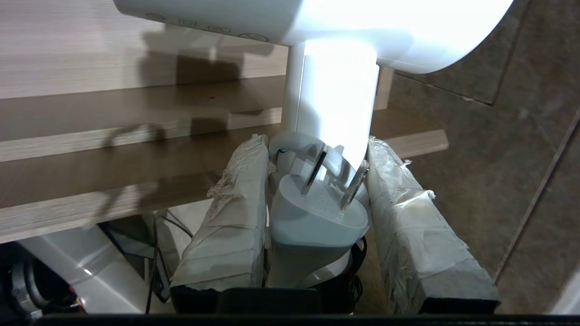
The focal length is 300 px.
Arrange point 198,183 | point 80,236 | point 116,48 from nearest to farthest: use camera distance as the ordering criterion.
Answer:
point 198,183 → point 116,48 → point 80,236

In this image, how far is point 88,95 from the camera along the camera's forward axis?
31.9 cm

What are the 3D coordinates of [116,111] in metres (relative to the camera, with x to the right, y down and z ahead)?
(-0.166, -0.049, 0.285)

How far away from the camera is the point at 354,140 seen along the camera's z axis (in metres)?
0.122

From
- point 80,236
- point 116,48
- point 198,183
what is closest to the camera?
point 198,183

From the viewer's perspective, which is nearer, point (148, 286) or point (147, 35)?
point (147, 35)

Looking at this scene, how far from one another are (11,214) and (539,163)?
44.5 cm

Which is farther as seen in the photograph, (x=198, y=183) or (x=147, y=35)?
(x=147, y=35)

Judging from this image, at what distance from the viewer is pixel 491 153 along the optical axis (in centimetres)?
34.0

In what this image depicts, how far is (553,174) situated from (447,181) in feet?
0.425

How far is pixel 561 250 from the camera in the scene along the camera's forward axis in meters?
0.291

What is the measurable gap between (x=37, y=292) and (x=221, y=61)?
0.486m

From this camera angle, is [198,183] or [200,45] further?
[200,45]

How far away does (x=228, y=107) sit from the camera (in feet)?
1.004

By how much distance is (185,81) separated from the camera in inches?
14.28

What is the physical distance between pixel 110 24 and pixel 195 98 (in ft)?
0.364

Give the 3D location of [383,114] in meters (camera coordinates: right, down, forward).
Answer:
(0.107, -0.055, 0.341)

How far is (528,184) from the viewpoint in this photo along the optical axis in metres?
0.308

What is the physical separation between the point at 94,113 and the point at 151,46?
4.03 inches

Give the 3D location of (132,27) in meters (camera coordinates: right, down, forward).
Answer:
(-0.168, -0.145, 0.315)

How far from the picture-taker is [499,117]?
325 mm

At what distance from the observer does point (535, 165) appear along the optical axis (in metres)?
0.298

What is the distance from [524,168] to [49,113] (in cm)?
47.6
